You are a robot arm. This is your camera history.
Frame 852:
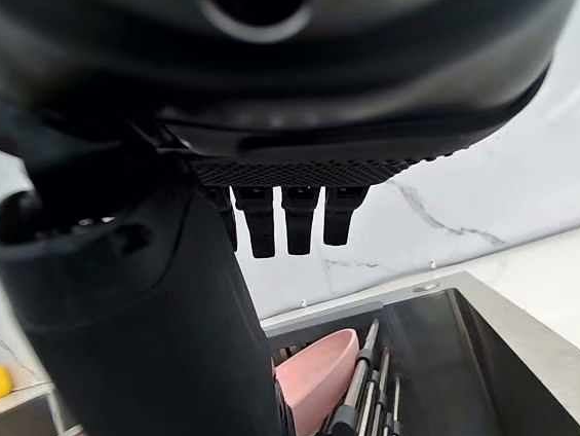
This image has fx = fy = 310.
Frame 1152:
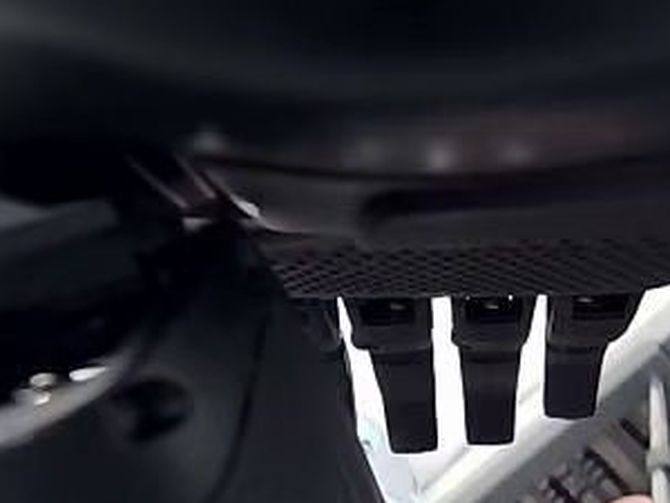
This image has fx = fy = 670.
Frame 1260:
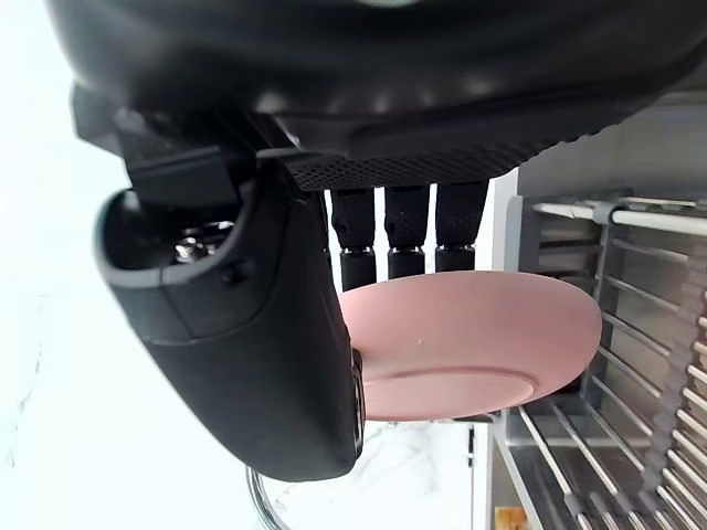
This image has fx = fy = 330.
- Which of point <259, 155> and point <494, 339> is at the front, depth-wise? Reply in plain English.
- In this photo, of point <259, 155> and point <494, 339>, the one closer to the camera is point <259, 155>.
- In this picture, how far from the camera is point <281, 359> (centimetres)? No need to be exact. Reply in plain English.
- The z-distance from the camera to point <281, 359> is 6 centimeters.
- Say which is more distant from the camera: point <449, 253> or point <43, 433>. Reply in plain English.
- In this photo, of point <449, 253> and point <43, 433>, the more distant one is point <43, 433>.
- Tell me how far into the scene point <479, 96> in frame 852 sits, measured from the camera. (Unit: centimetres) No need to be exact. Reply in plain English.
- Point <479, 96> in frame 852 appears at a camera distance of 5 centimeters.
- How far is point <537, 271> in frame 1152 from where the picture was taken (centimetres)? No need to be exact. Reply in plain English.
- Point <537, 271> in frame 1152 is at a depth of 8 centimeters.
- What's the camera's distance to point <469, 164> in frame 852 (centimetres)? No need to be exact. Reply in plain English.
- The image puts point <469, 164> in frame 852 at a depth of 43 centimeters.
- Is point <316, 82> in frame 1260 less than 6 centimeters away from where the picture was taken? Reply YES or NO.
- YES
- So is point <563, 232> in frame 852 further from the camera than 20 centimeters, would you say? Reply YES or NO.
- YES
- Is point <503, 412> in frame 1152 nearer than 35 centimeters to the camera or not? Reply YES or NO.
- YES
